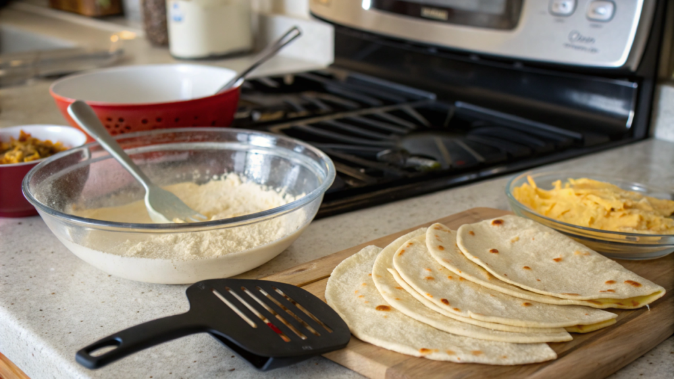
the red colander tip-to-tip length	22.6 cm.
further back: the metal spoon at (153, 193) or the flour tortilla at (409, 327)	The metal spoon.
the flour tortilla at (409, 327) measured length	17.7 cm.
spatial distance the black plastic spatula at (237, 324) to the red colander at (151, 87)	57.3 cm.
